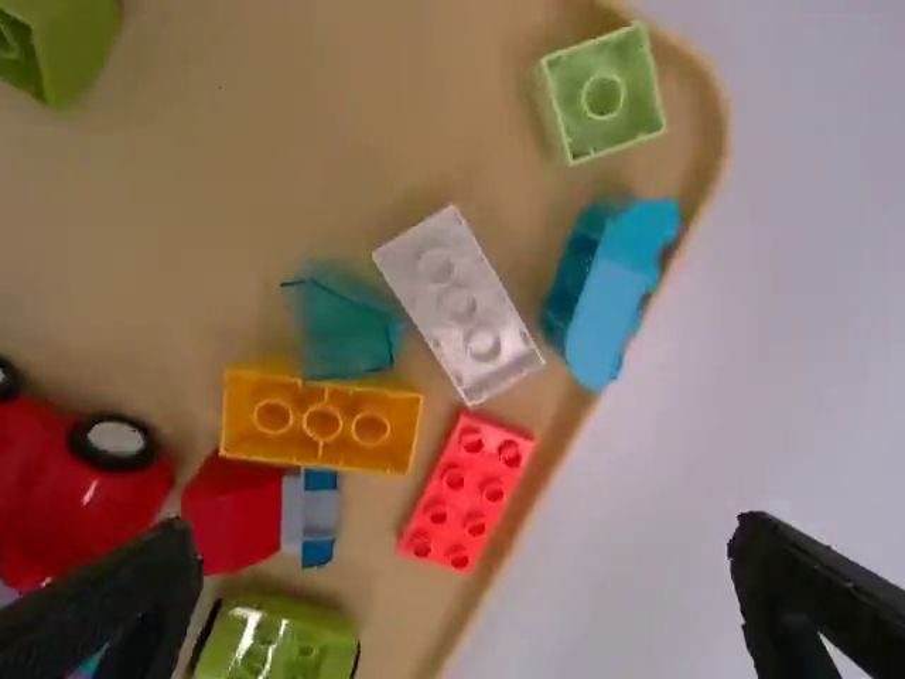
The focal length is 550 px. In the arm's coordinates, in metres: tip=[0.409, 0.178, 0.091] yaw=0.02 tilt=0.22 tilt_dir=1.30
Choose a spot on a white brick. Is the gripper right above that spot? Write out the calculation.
White brick: at (458, 304)
Where the gripper would land: (447, 373)
Gap right in the image ≈ 0.004 m
Gap up in the image ≈ 0.025 m
Image right, in the arm's axes = (cos(yaw), sin(yaw)) = (cos(0.02), sin(0.02)) = (1.000, 0.020)
Image up, in the arm's axes = (-sin(yaw), cos(yaw)) = (-0.020, 1.000)
Move = gap right × image right + gap up × image up = 0.004 × (1.000, 0.020) + 0.025 × (-0.020, 1.000) = (0.004, 0.025) m
Goal = tip + move = (0.409, 0.178) + (0.004, 0.025) = (0.413, 0.203) m
Distance to move = √(0.004² + 0.025²) = 0.025 m
Lined up (within 0.02 m)? 0.025 ≥ 0.02, so no
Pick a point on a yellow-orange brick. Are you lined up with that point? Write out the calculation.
Yellow-orange brick: at (321, 420)
Where the gripper would land: (447, 373)
Gap right in the image ≈ -0.042 m
Gap up in the image ≈ -0.012 m
Image right, in the arm's axes = (cos(yaw), sin(yaw)) = (cos(0.02), sin(0.02)) = (1.000, 0.020)
Image up, in the arm's axes = (-sin(yaw), cos(yaw)) = (-0.020, 1.000)
Move = gap right × image right + gap up × image up = -0.042 × (1.000, 0.020) + (-0.012) × (-0.020, 1.000) = (-0.042, -0.013) m
Goal = tip + move = (0.409, 0.178) + (-0.042, -0.013) = (0.367, 0.165) m
Distance to move = √((-0.042)² + (-0.013)²) = 0.044 m
Lined up (within 0.02 m)? 0.044 ≥ 0.02, so no
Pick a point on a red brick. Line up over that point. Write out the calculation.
Red brick: at (464, 491)
Where the gripper would land: (447, 373)
Gap right in the image ≈ 0.006 m
Gap up in the image ≈ -0.048 m
Image right, in the arm's axes = (cos(yaw), sin(yaw)) = (cos(0.02), sin(0.02)) = (1.000, 0.020)
Image up, in the arm's axes = (-sin(yaw), cos(yaw)) = (-0.020, 1.000)
Move = gap right × image right + gap up × image up = 0.006 × (1.000, 0.020) + (-0.048) × (-0.020, 1.000) = (0.007, -0.048) m
Goal = tip + move = (0.409, 0.178) + (0.007, -0.048) = (0.416, 0.130) m
Distance to move = √(0.007² + (-0.048)²) = 0.049 m
Lined up to begin with (within 0.02 m)? 0.049 ≥ 0.02, so no
